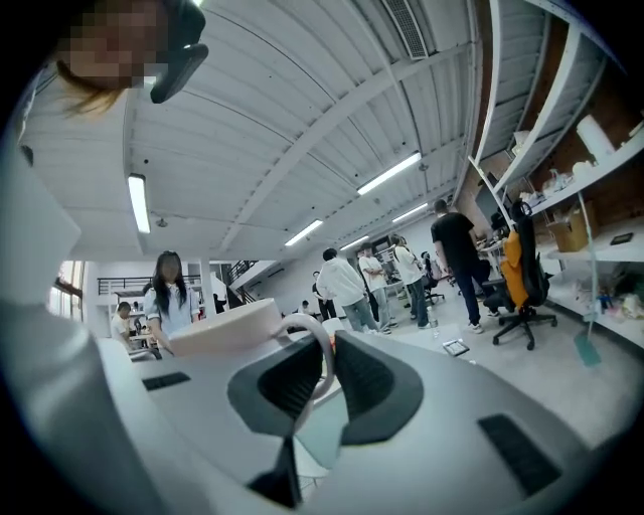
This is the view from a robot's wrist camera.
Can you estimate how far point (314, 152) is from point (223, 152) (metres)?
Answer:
The distance of point (223, 152) from point (314, 152) is about 1.25 metres.
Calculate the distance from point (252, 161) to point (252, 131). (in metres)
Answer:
As the crow flies, point (252, 161) to point (252, 131) is 0.46 metres.
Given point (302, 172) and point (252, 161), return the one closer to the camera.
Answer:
When point (302, 172) and point (252, 161) are compared by distance to the camera, the closer is point (252, 161).
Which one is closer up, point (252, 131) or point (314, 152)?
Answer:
Point (252, 131) and point (314, 152) differ in depth, and the closer of them is point (252, 131).
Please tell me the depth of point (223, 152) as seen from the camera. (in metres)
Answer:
Point (223, 152) has a depth from the camera of 1.49 metres.
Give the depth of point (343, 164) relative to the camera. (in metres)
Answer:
As far as I can tell, point (343, 164) is 2.39 metres from the camera.
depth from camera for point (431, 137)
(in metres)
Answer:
The range from the camera to point (431, 137) is 2.05 metres.
